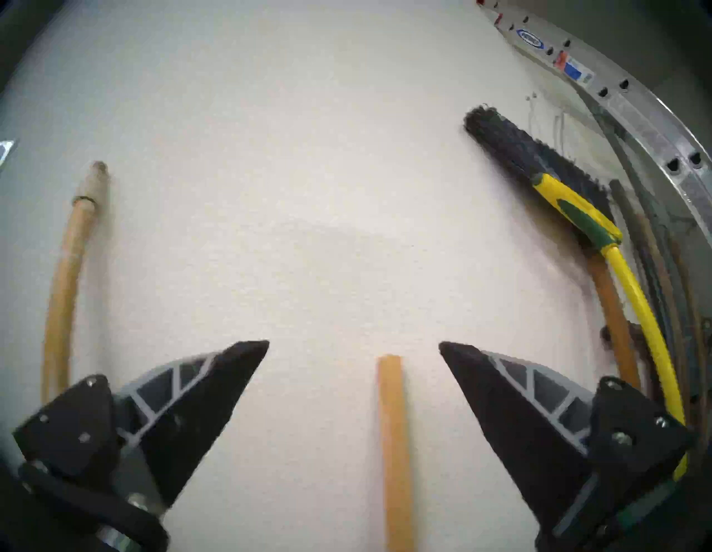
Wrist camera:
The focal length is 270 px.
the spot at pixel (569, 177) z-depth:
44 cm
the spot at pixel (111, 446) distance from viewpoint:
4 cm
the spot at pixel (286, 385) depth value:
24 cm
